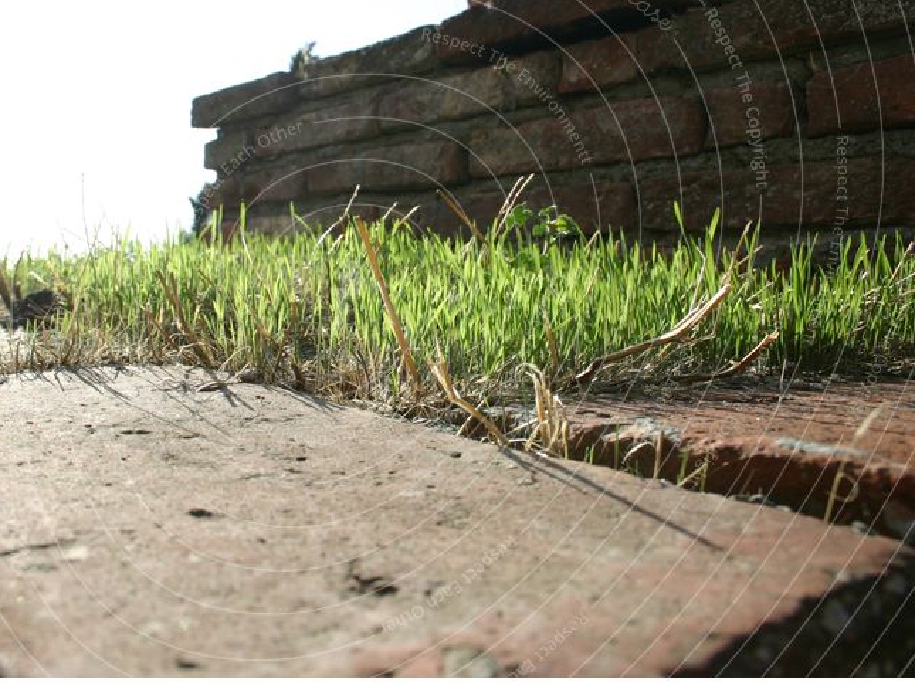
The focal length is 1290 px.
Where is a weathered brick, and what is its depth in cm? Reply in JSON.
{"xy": [589, 2], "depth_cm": 94.6}
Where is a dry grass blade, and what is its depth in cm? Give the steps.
Location: (389, 307)
Opposite edges: (358, 217), (420, 396)
Apparent size = sqrt((420 - 358)**2 + (396 - 217)**2) = 189 px
Actual size ~ 9.1 cm
Distance = focal length * actual size / apparent size = 1290 * 9.1 / 189 = 62.1 cm
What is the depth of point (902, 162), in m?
0.813
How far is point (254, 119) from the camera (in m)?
1.292
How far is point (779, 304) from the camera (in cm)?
69.4
